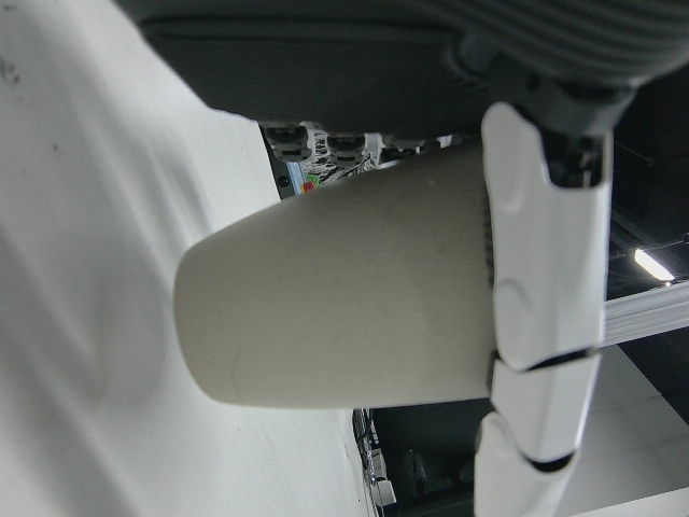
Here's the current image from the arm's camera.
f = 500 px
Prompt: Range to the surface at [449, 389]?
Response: About 11.1 cm.

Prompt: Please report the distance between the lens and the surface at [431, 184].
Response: The depth is 11.0 cm.

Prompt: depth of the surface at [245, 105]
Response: The depth is 9.1 cm.

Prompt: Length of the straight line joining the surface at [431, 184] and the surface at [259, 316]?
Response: My estimate is 5.1 cm.

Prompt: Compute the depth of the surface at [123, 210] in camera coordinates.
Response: 18.1 cm.

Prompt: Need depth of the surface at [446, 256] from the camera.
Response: Approximately 10.4 cm.

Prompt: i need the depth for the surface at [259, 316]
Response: Its depth is about 12.2 cm.

